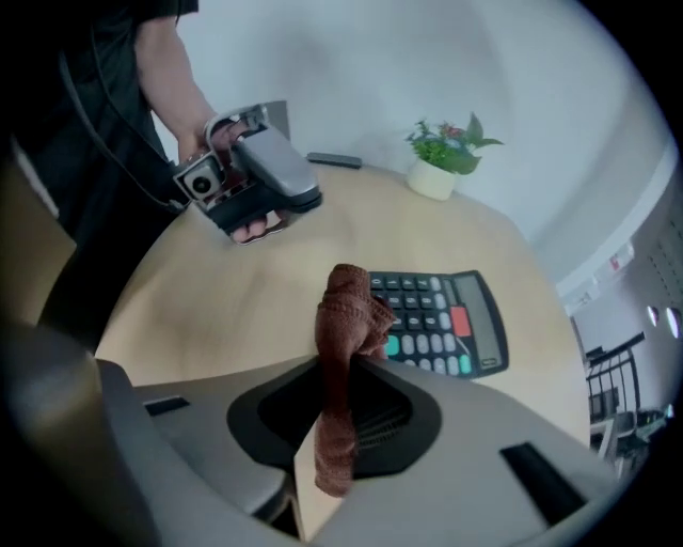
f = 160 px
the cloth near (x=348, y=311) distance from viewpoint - 9.8 centimeters
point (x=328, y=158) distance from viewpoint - 36.7 centimeters
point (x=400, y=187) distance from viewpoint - 35.6 centimeters
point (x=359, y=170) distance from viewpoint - 37.5 centimeters
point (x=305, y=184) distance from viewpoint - 8.9 centimeters
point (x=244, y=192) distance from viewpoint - 11.1 centimeters
